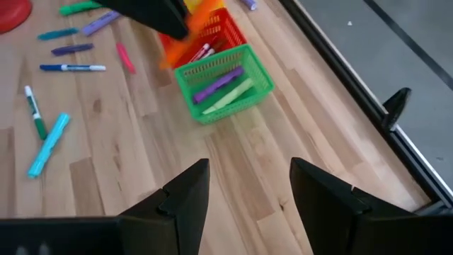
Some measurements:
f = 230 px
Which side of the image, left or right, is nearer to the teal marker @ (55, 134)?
left
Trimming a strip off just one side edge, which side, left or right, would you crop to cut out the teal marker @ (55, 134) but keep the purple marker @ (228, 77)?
left
